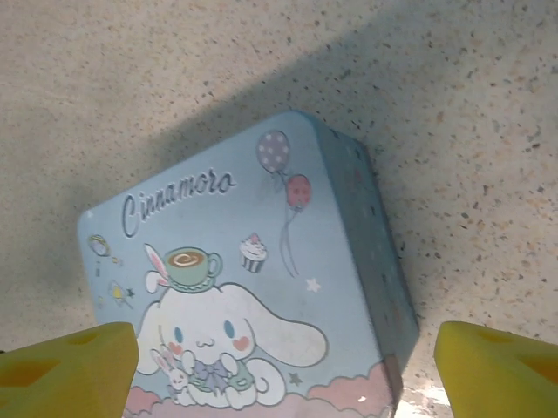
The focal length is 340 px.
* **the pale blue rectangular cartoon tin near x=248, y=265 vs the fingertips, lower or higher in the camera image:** higher
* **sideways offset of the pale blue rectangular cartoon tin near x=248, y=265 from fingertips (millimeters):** 15 to the left
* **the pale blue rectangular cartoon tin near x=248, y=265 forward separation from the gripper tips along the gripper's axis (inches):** 2
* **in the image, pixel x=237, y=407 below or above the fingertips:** below
